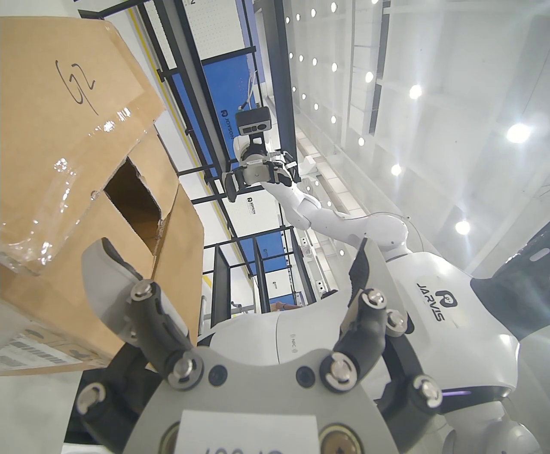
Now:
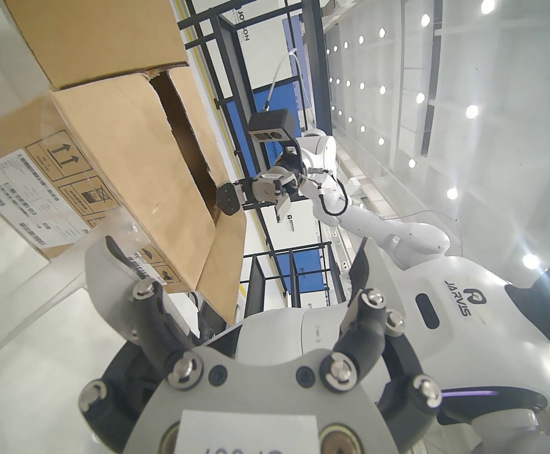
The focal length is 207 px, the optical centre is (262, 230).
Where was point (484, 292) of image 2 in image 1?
[454, 293]
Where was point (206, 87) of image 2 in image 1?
[147, 55]
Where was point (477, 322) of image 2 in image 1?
[450, 326]
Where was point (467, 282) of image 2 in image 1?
[437, 283]
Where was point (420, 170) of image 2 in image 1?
[368, 148]
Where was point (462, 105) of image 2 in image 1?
[406, 86]
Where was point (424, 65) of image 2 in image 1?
[373, 43]
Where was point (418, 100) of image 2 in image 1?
[367, 79]
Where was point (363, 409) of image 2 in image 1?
on the gripper
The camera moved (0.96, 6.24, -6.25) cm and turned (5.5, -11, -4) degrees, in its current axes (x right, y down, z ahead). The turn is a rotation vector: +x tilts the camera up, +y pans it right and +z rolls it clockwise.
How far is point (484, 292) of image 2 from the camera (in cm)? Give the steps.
In image 1: (454, 293)
Lens distortion: too large to triangulate
Estimated depth ≈ 32.7 cm
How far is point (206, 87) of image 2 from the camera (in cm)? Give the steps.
In image 1: (147, 55)
Lens distortion: too large to triangulate
Estimated depth ≈ 261.2 cm
